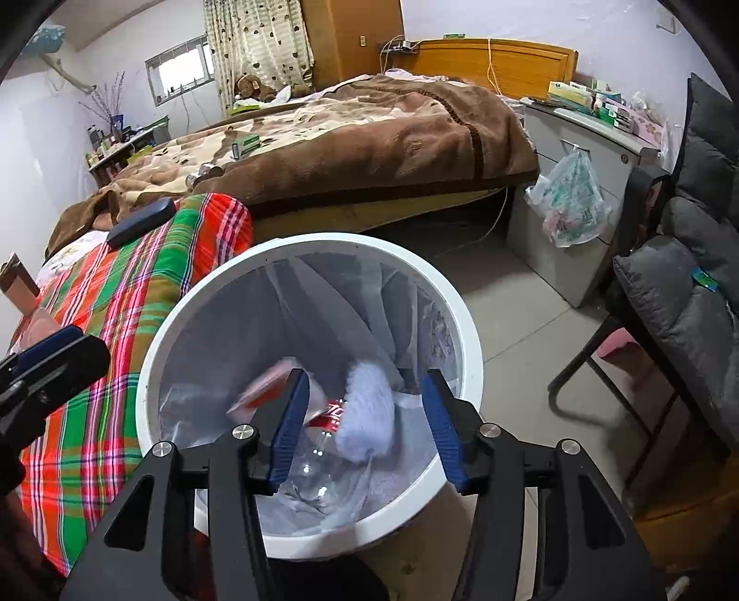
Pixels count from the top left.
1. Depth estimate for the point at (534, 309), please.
Somewhere near 77.2 centimetres.
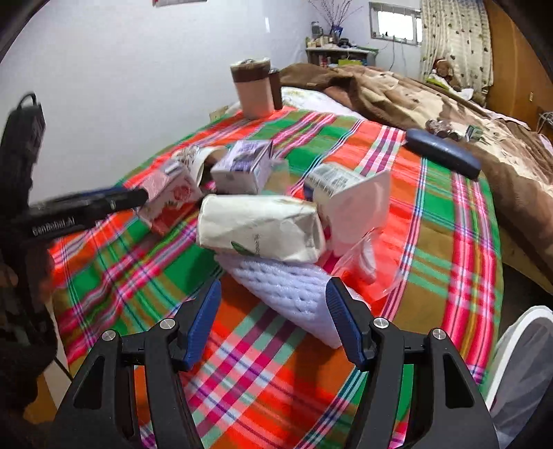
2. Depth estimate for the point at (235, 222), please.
Somewhere near 13.5 centimetres.
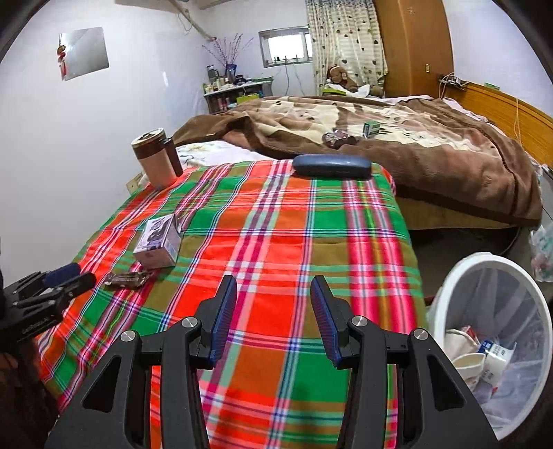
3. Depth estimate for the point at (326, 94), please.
Somewhere near 200.9 centimetres.
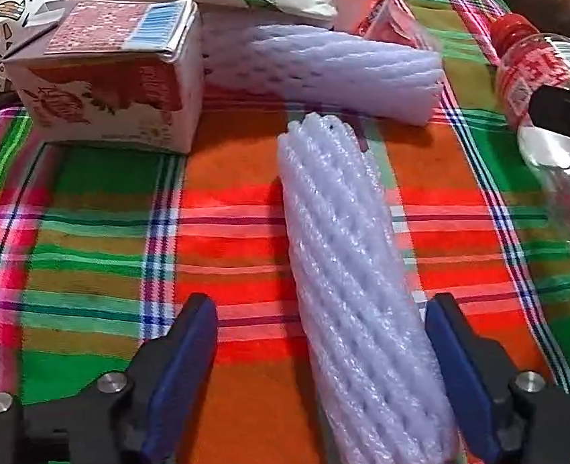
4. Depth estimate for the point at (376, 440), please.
Somewhere near 9.1 centimetres.
